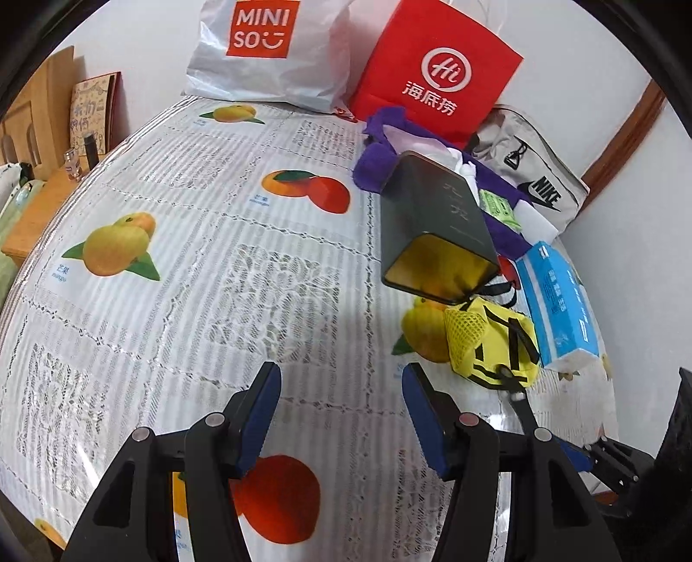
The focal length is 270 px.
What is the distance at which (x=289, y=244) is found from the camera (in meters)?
0.19

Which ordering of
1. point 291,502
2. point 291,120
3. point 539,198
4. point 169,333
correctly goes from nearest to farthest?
point 291,502 < point 169,333 < point 291,120 < point 539,198

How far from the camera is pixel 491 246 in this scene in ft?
0.58

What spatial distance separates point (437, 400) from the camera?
85mm

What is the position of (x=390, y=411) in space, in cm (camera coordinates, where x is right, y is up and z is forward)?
(3.0, -6.8, 15.1)

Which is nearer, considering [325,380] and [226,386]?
[226,386]

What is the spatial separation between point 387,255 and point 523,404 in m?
0.18

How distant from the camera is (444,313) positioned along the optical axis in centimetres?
20.5

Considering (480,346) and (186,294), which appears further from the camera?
(480,346)

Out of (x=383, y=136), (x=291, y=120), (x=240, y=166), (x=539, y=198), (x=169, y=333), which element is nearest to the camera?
(x=169, y=333)

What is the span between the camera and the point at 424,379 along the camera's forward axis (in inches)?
3.93

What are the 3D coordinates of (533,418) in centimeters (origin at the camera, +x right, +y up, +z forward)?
(17.9, -11.0, 18.3)

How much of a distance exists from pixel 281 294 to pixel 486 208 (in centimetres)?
30.8

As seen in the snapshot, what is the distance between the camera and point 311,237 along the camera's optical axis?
0.20 meters

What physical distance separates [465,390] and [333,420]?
10.6 cm

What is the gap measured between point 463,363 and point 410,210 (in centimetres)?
11.5

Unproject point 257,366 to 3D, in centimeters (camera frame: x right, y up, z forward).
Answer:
(-4.6, -3.6, 13.8)

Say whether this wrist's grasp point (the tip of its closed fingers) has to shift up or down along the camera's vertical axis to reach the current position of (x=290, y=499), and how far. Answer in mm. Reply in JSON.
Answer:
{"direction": "down", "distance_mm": 67}

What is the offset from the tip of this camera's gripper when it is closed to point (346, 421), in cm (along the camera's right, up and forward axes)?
(0.3, -3.3, 0.9)

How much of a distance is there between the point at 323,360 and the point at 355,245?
101mm

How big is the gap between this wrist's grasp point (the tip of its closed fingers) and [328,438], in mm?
41

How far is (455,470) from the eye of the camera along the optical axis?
0.06 meters

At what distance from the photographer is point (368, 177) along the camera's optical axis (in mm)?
247

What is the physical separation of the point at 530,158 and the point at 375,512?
0.59 meters

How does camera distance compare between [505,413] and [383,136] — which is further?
[383,136]

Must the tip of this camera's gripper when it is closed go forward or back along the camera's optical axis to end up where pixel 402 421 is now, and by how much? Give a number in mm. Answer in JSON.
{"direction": "forward", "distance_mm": 19}

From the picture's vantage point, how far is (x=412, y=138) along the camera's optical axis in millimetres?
300
